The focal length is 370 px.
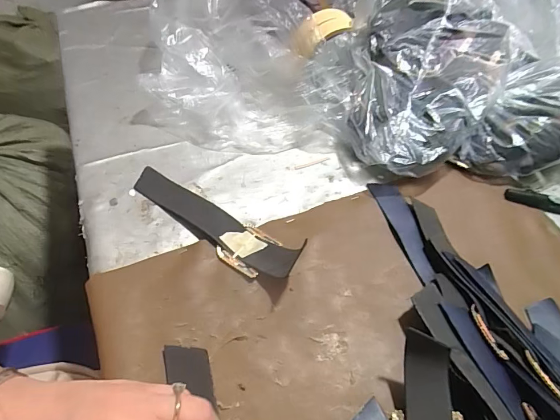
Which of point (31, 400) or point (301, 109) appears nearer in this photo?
point (31, 400)

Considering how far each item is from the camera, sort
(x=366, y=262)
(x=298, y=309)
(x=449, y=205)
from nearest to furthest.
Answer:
1. (x=298, y=309)
2. (x=366, y=262)
3. (x=449, y=205)

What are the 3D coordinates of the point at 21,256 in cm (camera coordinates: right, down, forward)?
(-48.4, 8.7, 70.1)

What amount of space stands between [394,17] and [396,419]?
41.9cm

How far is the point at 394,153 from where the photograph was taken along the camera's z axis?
1.254 ft

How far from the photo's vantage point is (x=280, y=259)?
32.9 centimetres

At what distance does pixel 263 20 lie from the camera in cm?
44.8

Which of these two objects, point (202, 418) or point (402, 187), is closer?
point (202, 418)

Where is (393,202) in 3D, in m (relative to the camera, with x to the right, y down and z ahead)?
(0.121, -0.008, 0.398)

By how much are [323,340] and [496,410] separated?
125 millimetres

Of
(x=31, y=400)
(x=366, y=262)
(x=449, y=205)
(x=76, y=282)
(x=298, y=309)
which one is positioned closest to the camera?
(x=31, y=400)

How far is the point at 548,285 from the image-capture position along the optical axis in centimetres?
35.4

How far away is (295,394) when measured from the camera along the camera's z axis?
0.916 ft

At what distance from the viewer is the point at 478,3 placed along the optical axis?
0.492m

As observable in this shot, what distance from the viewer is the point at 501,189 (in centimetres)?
42.2

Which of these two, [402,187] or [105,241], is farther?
[402,187]

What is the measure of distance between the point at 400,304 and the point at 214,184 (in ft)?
0.725

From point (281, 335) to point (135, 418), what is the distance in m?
0.137

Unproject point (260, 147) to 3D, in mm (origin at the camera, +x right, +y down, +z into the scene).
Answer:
(-22, -73, 437)

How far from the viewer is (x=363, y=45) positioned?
43.8 centimetres

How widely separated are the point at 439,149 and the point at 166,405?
0.337 metres

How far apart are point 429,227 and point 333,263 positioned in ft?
0.361

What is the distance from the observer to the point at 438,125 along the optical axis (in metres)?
0.394
